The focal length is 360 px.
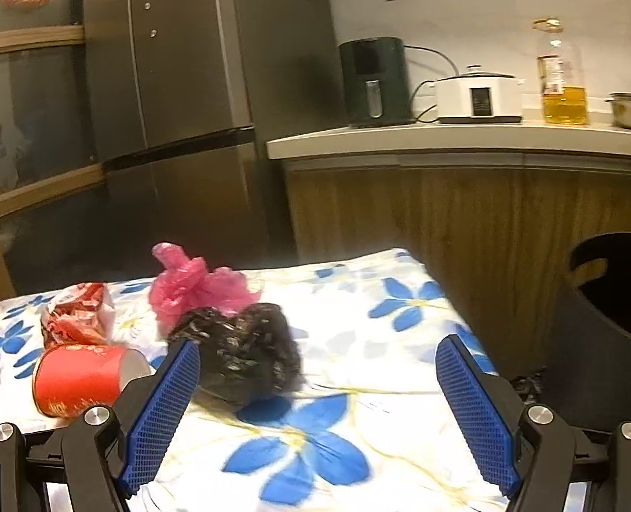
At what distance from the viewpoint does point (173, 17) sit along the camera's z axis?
2.499 ft

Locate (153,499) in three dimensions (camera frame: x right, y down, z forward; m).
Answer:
(-0.099, 0.149, 0.165)

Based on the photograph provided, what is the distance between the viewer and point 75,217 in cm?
114.9

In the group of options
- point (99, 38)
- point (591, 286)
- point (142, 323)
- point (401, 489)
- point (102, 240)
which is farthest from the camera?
point (102, 240)

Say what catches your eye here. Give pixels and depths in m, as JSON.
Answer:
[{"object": "cup", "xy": [84, 380], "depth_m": 0.209}, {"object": "black bag", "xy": [240, 357], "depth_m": 0.219}]

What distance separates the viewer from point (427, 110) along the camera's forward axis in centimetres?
114.4

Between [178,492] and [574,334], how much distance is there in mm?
275

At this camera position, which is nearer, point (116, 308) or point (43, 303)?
point (116, 308)

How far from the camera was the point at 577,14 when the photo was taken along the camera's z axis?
79.2cm

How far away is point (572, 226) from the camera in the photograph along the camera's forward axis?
2.164 ft

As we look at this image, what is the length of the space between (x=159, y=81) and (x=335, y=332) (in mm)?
902

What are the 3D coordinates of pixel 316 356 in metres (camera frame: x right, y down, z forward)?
(0.000, 0.087, 0.303)

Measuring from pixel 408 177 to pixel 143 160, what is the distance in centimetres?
80.3

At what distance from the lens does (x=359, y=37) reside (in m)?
1.21

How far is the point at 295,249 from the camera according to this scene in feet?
3.48

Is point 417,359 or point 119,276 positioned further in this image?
point 119,276

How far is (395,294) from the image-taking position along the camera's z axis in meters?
0.41

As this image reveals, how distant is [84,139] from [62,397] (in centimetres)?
134.5
